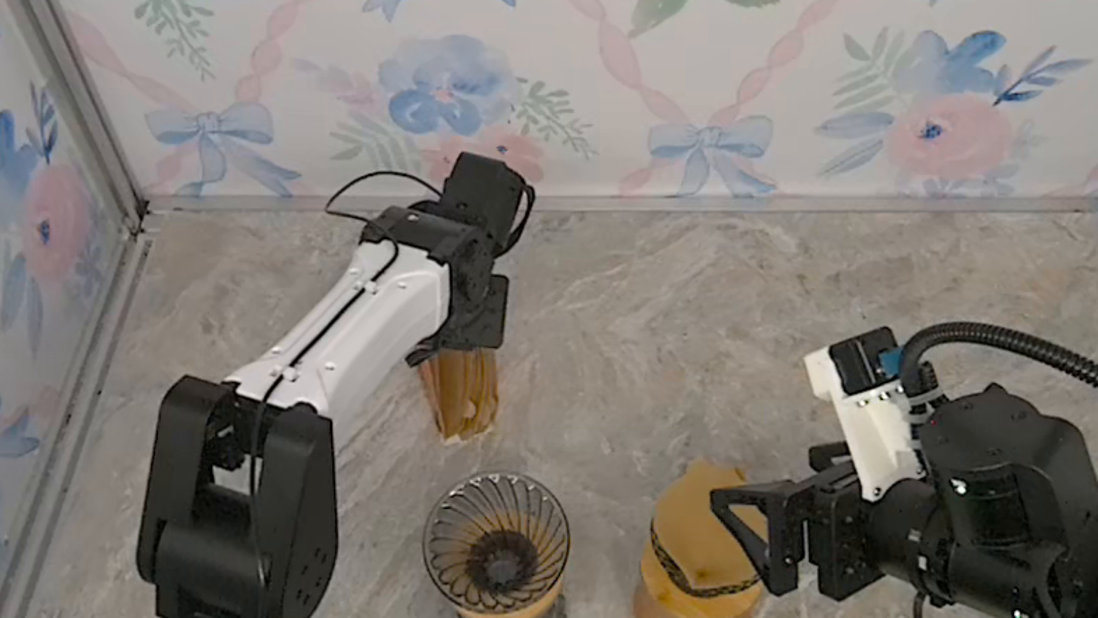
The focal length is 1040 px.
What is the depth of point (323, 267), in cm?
119.3
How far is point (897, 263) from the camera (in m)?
1.201
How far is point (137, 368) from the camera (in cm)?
110.4
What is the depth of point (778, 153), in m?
1.242
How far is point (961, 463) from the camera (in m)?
0.492
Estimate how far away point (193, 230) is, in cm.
122.8
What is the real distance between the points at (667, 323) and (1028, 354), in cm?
67.6
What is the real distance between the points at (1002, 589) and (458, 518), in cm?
41.5
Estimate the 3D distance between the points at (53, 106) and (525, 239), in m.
0.532
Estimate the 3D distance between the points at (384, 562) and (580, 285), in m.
0.386
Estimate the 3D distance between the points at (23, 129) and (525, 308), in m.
0.549
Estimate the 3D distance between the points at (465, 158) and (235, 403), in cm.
31.4
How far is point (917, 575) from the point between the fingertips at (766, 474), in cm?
13.9
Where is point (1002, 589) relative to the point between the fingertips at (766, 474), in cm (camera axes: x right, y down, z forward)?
8.8, 3.3, -16.4
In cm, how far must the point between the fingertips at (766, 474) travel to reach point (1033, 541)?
21.2
